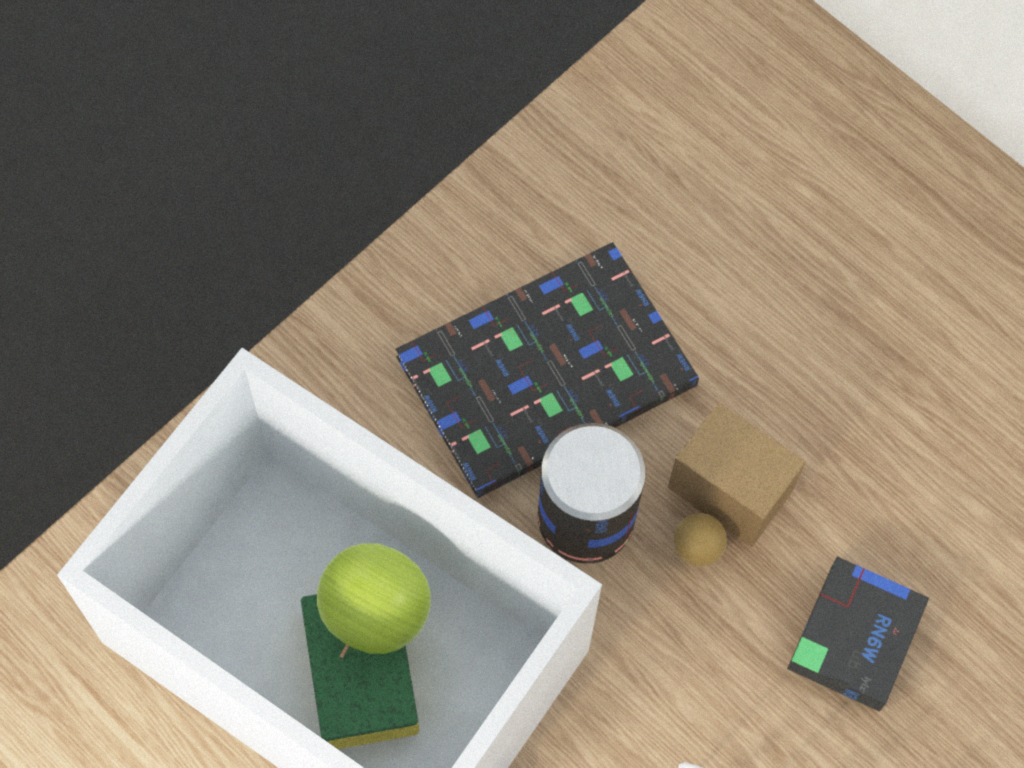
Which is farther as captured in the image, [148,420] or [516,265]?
[148,420]

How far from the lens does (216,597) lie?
4.819 ft

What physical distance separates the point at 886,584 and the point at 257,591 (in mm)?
468

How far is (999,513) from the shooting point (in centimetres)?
150.8

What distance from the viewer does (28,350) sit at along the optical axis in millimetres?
2236

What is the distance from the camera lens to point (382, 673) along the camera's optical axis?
141.0 cm

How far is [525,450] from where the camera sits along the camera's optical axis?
4.935 ft

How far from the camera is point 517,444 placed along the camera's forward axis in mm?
1506

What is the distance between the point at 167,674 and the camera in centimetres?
137.6

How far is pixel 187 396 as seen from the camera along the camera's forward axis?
2.218 meters

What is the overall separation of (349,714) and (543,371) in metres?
0.311

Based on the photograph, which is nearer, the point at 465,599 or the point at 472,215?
the point at 465,599

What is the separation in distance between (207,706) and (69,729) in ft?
0.393

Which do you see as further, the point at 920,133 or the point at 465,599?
the point at 920,133

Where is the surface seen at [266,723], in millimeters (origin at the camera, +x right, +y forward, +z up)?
(-159, 1270, -219)

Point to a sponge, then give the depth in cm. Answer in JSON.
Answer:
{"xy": [357, 688], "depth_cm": 140.5}

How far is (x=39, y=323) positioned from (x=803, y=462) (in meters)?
1.107

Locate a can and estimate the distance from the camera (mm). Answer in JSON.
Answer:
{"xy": [590, 492], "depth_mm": 1392}

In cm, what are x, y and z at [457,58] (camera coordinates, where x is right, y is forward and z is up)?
(-6.6, 239.5, 39.7)
